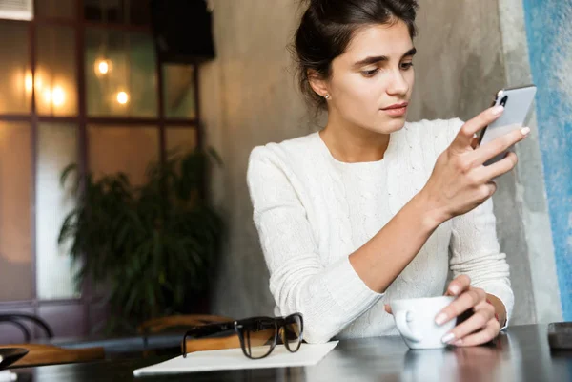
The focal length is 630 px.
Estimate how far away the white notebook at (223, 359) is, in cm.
85.2
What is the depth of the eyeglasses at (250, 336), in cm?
86.5
